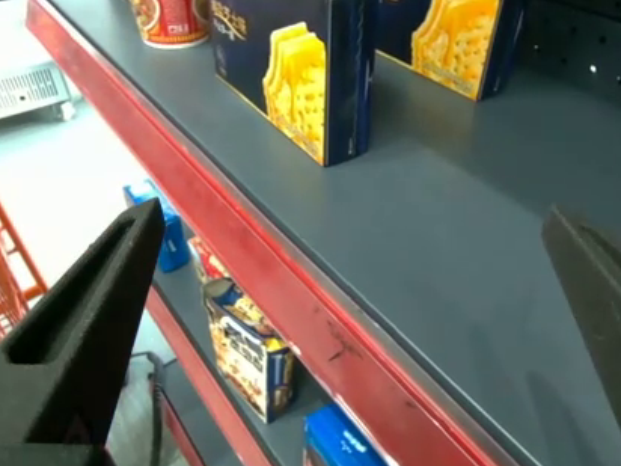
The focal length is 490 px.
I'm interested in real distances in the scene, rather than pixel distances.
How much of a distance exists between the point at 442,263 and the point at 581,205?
0.107 metres

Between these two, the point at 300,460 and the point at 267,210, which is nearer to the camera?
the point at 267,210

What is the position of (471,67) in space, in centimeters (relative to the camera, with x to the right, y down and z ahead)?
(12.9, -13.3, 39.2)

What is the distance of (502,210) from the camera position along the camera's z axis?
300mm

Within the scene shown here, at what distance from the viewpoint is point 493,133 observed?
364 mm

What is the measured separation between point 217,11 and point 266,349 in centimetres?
31.5

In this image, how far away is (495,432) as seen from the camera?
0.674 ft

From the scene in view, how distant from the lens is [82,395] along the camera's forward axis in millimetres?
81

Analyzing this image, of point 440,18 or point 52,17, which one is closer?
point 440,18

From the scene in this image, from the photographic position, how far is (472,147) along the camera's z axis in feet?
1.150

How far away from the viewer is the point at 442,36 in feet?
1.309

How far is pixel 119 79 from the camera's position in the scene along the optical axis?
43.1 centimetres

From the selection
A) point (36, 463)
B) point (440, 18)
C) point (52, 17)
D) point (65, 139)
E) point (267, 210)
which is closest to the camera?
point (36, 463)

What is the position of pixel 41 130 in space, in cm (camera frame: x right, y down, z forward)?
(-90.8, -34.6, 168.8)

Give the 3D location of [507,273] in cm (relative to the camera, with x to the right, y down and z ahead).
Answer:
(10.6, 2.2, 26.2)

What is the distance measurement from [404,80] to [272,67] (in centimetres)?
13.2

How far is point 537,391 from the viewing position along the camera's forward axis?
21.4cm

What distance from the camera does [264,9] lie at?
1.080 feet

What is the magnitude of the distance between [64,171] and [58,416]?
5.412 ft

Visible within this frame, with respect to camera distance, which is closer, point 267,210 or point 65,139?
point 267,210

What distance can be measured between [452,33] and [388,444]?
31.0cm

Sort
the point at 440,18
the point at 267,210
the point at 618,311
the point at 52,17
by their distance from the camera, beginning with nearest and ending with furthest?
the point at 618,311, the point at 267,210, the point at 440,18, the point at 52,17

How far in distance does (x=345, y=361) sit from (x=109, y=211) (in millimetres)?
1301
